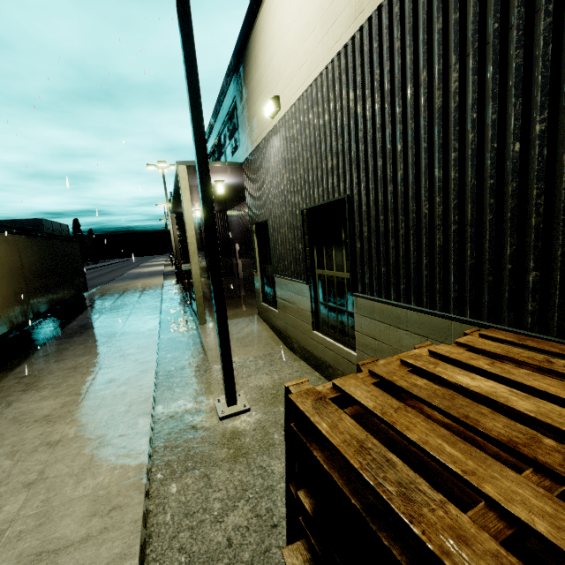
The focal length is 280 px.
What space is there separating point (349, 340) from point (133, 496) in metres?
3.63

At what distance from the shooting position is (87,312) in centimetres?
1348

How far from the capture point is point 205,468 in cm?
367

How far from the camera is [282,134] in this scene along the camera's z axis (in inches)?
236

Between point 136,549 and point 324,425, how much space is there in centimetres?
253

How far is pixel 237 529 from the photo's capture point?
9.36ft

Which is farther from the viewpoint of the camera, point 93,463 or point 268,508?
point 93,463

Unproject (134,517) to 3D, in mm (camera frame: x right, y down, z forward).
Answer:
(-1476, 2349, 2820)

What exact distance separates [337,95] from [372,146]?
3.81ft

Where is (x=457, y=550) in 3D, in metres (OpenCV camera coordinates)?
(0.49, 0.76, 0.80)

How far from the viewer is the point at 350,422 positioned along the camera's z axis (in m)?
1.38

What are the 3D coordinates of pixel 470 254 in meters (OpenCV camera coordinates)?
(1.76, -0.26, 2.65)

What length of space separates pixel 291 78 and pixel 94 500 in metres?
6.96

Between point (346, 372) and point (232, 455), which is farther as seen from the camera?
point (346, 372)

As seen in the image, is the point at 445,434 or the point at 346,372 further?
the point at 346,372

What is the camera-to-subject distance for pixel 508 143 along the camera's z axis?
2.25m

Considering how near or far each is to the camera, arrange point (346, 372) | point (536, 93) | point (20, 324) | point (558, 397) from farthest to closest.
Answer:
point (20, 324) > point (346, 372) > point (536, 93) > point (558, 397)

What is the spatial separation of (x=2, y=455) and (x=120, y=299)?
13.9m

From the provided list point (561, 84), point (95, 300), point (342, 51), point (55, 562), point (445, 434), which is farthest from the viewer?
point (95, 300)

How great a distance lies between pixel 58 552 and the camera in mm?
2553

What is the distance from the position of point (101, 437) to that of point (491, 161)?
575 centimetres

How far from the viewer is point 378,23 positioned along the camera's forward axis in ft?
10.7

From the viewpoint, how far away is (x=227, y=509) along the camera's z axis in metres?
3.07
